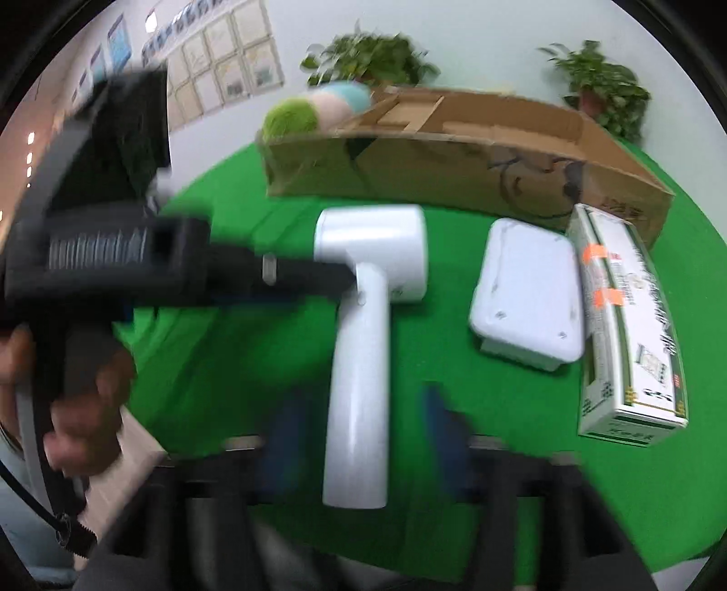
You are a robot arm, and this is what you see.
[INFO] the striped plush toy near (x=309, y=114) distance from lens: 22.2 cm
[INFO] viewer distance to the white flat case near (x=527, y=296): 12.8 cm
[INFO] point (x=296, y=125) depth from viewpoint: 21.5 cm
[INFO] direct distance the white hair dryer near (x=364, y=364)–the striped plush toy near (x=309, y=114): 25.3 cm
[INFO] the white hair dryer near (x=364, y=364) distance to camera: 10.9 cm
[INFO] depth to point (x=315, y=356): 15.5 cm
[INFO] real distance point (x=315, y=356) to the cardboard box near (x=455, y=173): 17.1 cm
